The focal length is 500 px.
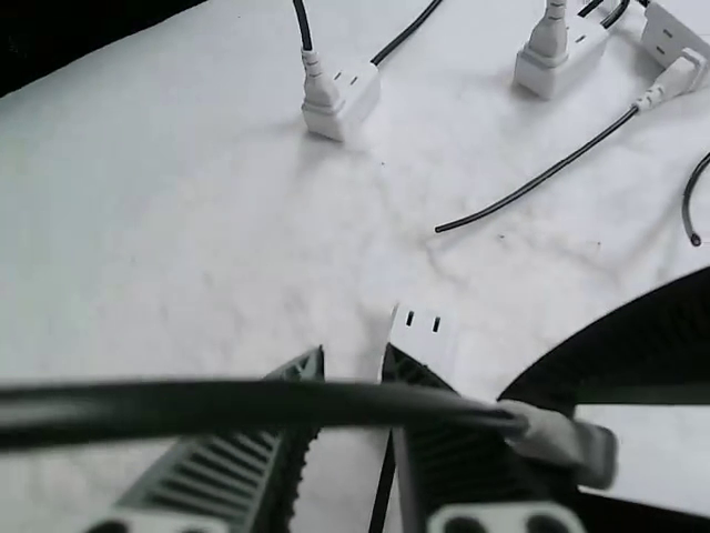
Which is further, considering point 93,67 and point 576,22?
point 93,67

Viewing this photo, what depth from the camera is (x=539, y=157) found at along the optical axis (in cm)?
23.2

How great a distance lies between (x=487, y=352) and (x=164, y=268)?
15.3 centimetres

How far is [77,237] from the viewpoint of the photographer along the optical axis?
258mm

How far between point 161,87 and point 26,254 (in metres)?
0.115

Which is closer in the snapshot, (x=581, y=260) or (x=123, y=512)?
(x=123, y=512)

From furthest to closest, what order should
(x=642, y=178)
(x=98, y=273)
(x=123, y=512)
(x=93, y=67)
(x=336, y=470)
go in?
(x=93, y=67), (x=98, y=273), (x=642, y=178), (x=336, y=470), (x=123, y=512)

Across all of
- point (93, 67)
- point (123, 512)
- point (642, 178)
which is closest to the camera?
point (123, 512)

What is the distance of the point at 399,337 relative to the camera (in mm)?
205

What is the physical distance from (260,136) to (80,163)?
10.1cm

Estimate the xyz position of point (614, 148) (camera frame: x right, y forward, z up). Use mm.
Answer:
(122, 228, 50)

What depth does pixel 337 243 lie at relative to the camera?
0.232m

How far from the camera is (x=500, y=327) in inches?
8.15

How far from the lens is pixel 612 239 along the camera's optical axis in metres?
0.213

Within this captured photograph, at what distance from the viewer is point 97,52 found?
30.4 centimetres

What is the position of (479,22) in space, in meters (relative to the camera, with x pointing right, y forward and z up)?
(0.071, 0.265, 0.124)

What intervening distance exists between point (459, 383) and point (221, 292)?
0.370ft

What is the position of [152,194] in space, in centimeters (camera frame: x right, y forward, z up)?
(-9.8, 25.9, 3.3)

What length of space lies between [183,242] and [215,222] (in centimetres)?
1.8

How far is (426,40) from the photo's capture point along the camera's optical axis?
26.7cm

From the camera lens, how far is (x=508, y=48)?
0.840 feet
